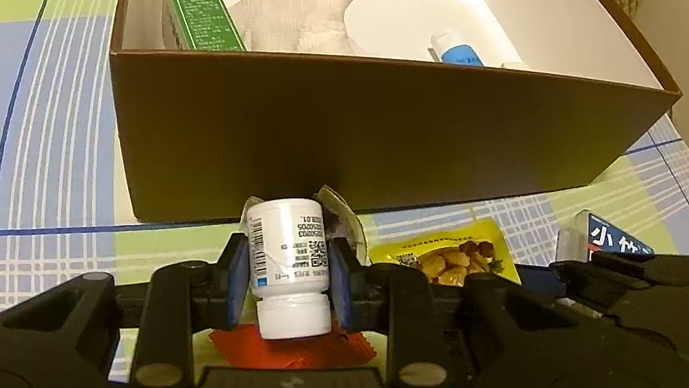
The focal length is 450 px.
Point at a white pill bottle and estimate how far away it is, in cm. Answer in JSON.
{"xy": [285, 231], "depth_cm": 14.6}
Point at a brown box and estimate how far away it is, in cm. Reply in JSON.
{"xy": [214, 130], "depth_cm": 17.2}
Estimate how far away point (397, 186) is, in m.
0.24
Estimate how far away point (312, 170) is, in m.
0.21
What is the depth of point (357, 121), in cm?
18.2
